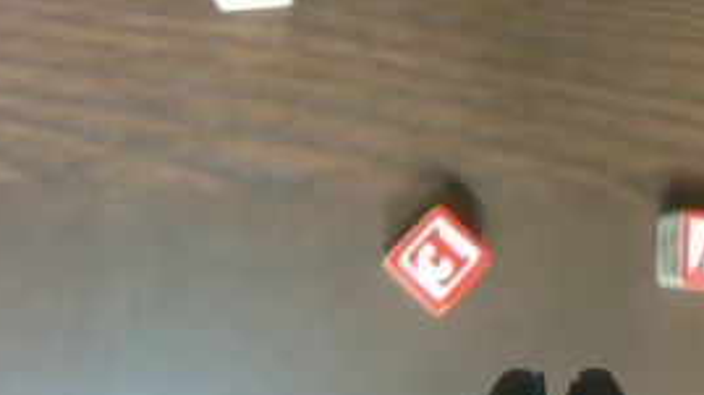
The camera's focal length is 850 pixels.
**Can you tell how far the surface at (197, 375) is from the camera in centimeters?**
I'd estimate 35.8 cm.

**I'd like the distance from the camera to the surface at (550, 309). Report lengths in centimeters.**
36.0 cm, roughly.

**Quick one: depth of the surface at (700, 304) in centimeters?**
36.1 cm or so.

**How far is the surface at (163, 173) to the surface at (550, 309) in centimeters?**
Around 16.7 cm, point to point.

**The surface at (108, 325) — depth in centimeters?**
Around 35.9 cm.

